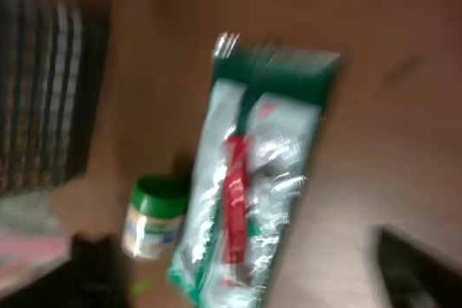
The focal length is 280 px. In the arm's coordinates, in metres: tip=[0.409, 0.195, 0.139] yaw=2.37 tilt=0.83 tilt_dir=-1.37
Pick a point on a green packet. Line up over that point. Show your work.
Green packet: at (272, 80)
Where the gripper would land: (378, 197)
Error right in the image ≈ -0.088 m
Error up in the image ≈ 0.098 m
Image right, in the arm's axes = (cos(yaw), sin(yaw)) = (cos(2.37), sin(2.37)) = (-0.717, 0.697)
Image up, in the arm's axes = (-sin(yaw), cos(yaw)) = (-0.697, -0.717)
Move = error right × image right + error up × image up = -0.088 × (-0.717, 0.697) + 0.098 × (-0.697, -0.717) = (-0.005, -0.132) m
Target = tip + move = (0.409, 0.195) + (-0.005, -0.132) = (0.404, 0.063) m
Distance to move = √((-0.005)² + (-0.132)²) = 0.132 m
Lined up before moving (within 0.02 m)? 0.132 ≥ 0.02, so no
